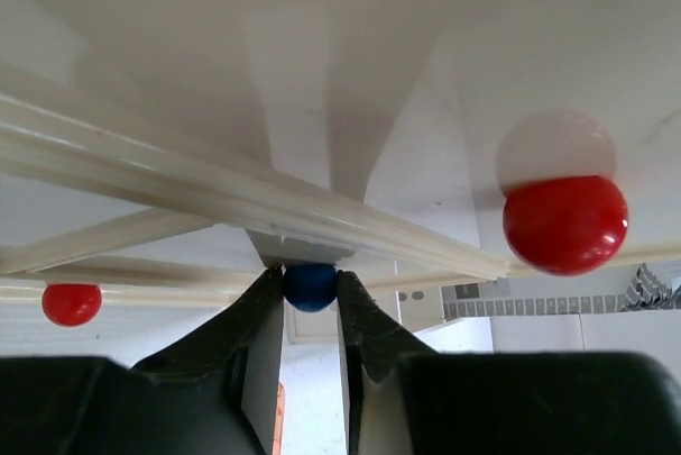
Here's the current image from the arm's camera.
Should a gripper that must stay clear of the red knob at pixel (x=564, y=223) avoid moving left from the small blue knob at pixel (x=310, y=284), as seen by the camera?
No.
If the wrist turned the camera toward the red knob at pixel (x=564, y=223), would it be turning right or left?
Right.
